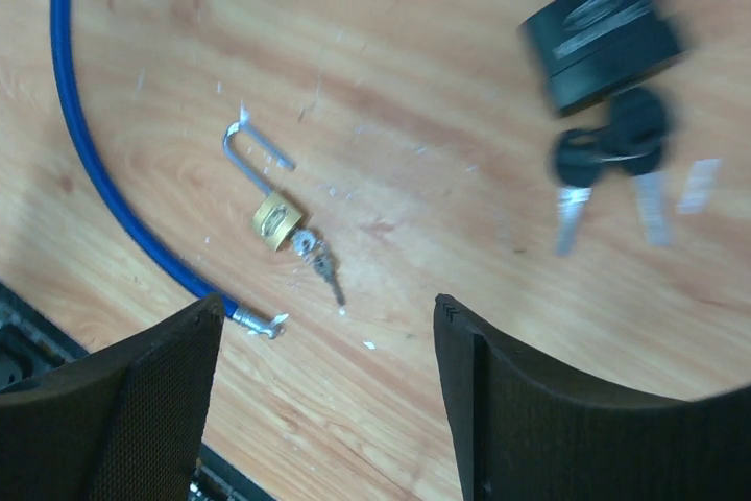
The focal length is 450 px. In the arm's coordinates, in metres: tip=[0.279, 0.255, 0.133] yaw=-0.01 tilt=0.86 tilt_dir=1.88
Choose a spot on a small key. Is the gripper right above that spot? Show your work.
Small key: pixel (577, 162)
Spot straight below the gripper: (409, 270)
Error right in the image ≈ 0.085 m
Error up in the image ≈ 0.057 m
Image right, in the arm's axes = (cos(yaw), sin(yaw)) = (cos(-0.01), sin(-0.01)) = (1.000, -0.010)
Image up, in the arm's axes = (-sin(yaw), cos(yaw)) = (0.010, 1.000)
Move = error right · image right + error up · image up = 0.085 · (1.000, -0.010) + 0.057 · (0.010, 1.000) = (0.086, 0.056) m
New position = tip + move = (0.279, 0.255) + (0.086, 0.056) = (0.365, 0.311) m
Length of the move = √(0.086² + 0.056²) = 0.103 m
Lined up (within 0.02 m)? 0.103 ≥ 0.02, so no
